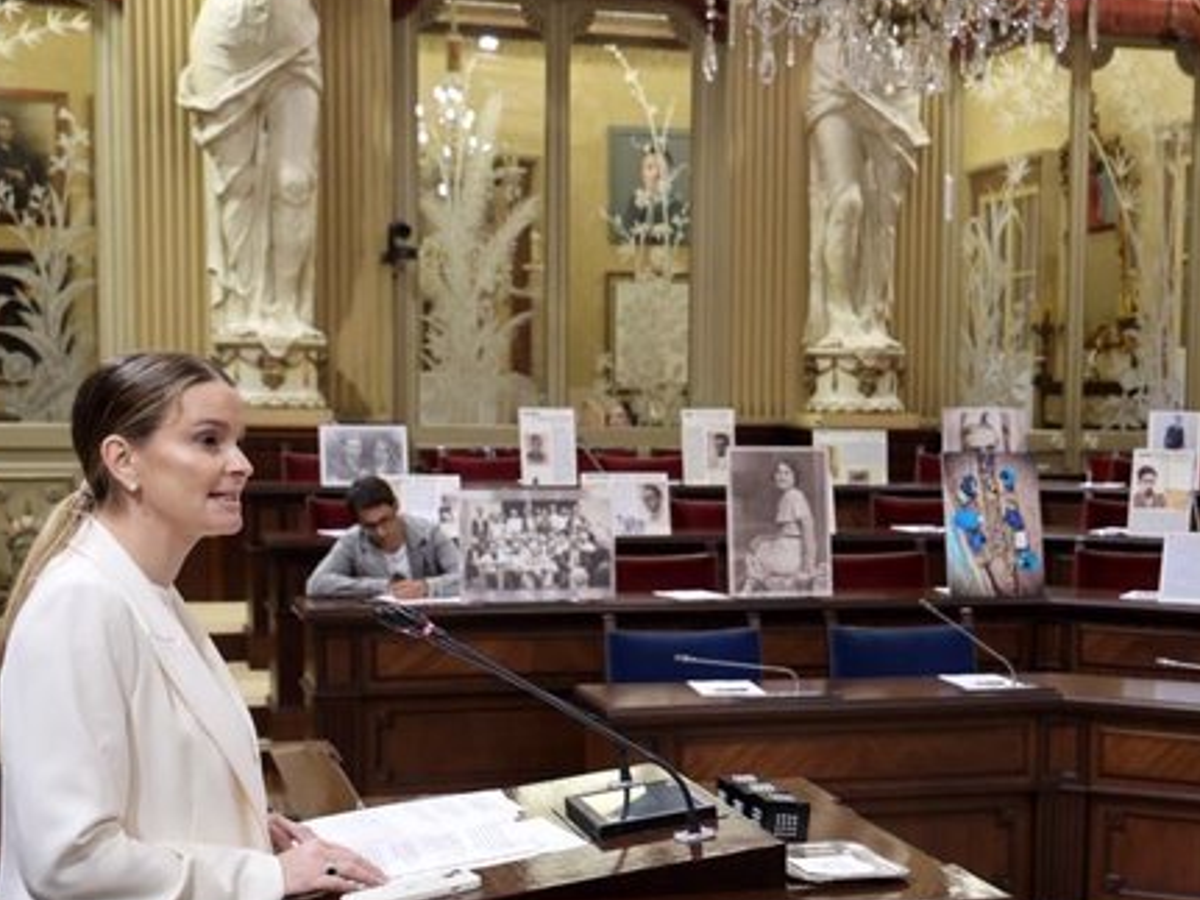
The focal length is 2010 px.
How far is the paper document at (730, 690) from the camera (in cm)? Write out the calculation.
Edges: (690, 688), (763, 688)
Real size across the line of sight: about 20.9 cm
Size in the image = 763 - 690 = 73 px
Distance from the camera = focal length * real size / size in the image = 2010 * 20.9 / 73 = 575.5 cm
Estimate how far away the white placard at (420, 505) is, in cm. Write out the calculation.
Edges: (384, 478), (461, 478)
Real size across the line of sight: about 29.6 cm
Size in the image = 461 - 384 = 77 px
Distance from the camera = focal length * real size / size in the image = 2010 * 29.6 / 77 = 772.7 cm
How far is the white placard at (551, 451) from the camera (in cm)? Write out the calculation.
Edges: (547, 407), (547, 486)
Real size across the line of sight: about 38.4 cm
Size in the image = 486 - 407 = 79 px
Distance from the camera = focal length * real size / size in the image = 2010 * 38.4 / 79 = 977.0 cm
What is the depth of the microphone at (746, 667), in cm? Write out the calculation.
Edges: (674, 660), (799, 674)
Real size across the line of sight: about 37.3 cm
Size in the image = sqrt((799 - 674)^2 + (674 - 660)^2) = 126 px
Distance from the camera = focal length * real size / size in the image = 2010 * 37.3 / 126 = 595.0 cm
